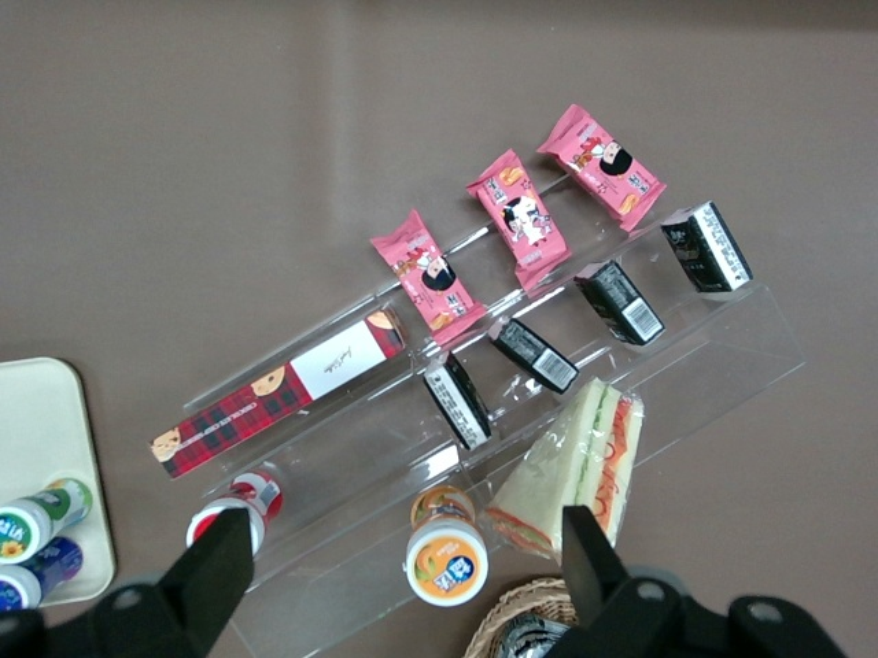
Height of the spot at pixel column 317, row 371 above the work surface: 11.1 centimeters.
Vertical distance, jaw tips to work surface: 41.6 centimeters.
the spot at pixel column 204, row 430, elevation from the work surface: 11.1 centimeters.
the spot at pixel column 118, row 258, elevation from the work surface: 0.0 centimeters.
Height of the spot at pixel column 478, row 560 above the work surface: 23.1 centimeters.
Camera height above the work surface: 56.7 centimeters.
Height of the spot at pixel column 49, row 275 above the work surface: 0.0 centimeters.
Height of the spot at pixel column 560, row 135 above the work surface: 4.7 centimeters.
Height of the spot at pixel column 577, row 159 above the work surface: 6.5 centimeters.
